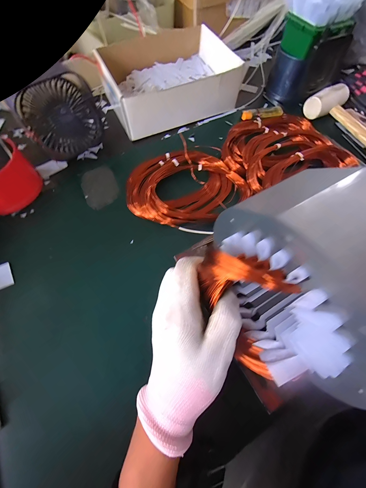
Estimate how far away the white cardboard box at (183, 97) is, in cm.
41.1
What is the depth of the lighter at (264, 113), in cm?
42.1
